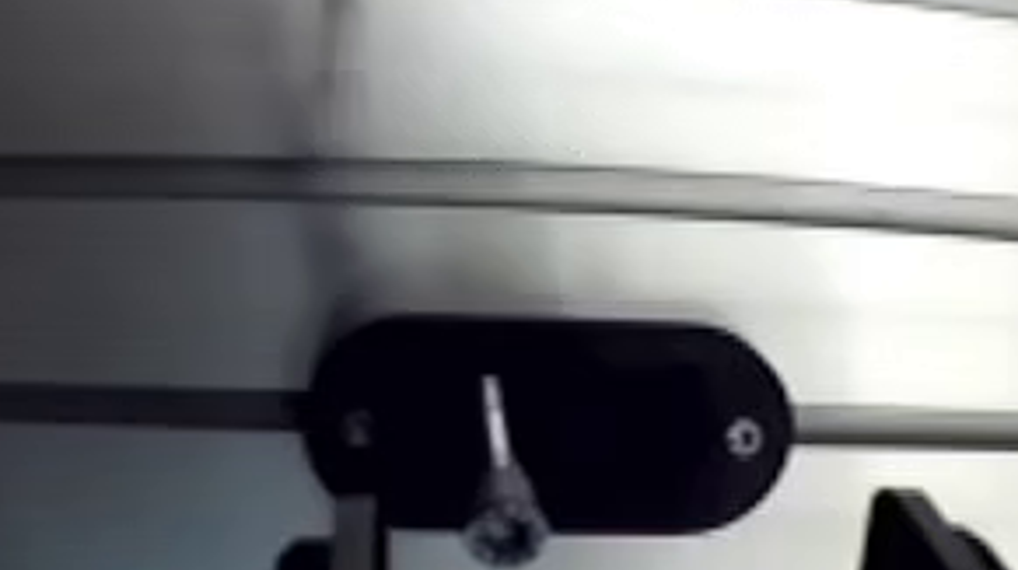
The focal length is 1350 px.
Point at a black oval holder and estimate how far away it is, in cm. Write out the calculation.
Pixel: (645, 400)
Edge pixels: (298, 418), (794, 433)
Span in the image = √((794 − 298)² + (433 − 418)²) = 496 px
Real span ≈ 10.6 cm
Distance = focal length × real span / span in the image = 1350 × 10.6 / 496 = 28.9 cm
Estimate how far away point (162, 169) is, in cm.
27.7
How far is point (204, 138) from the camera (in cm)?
27.0
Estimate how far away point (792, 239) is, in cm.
27.9
